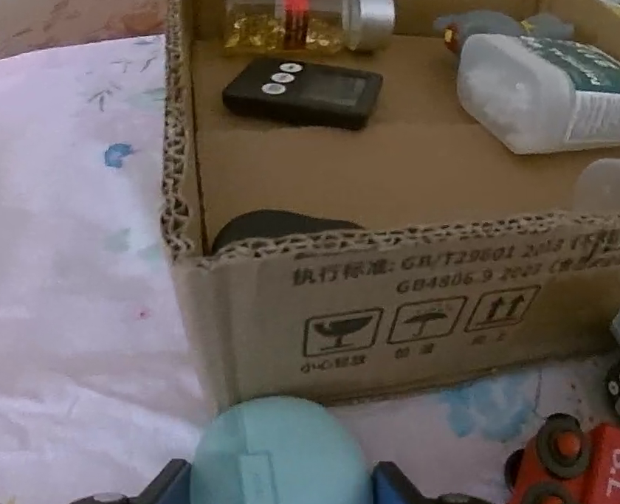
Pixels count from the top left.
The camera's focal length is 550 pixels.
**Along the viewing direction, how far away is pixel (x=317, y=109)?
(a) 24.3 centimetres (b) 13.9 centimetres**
a

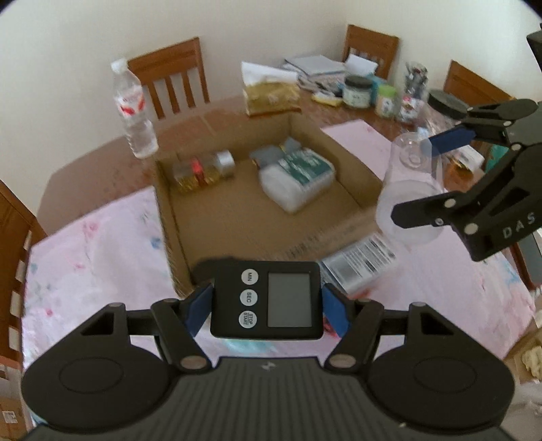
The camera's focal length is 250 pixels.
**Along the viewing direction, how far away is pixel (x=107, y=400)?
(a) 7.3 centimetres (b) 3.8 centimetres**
b

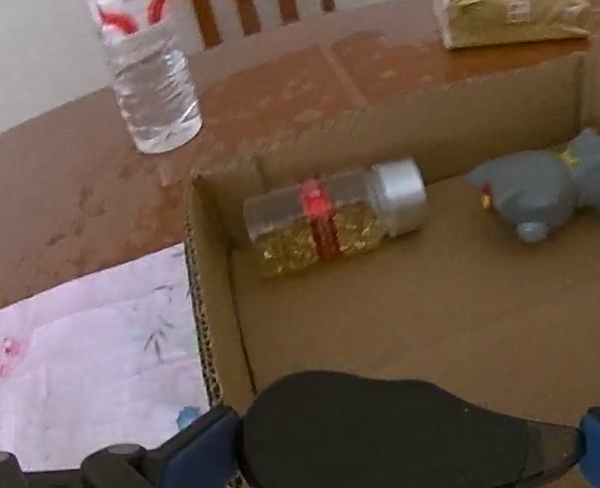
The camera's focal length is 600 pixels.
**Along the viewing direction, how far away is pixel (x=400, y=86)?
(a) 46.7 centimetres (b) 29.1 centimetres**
a

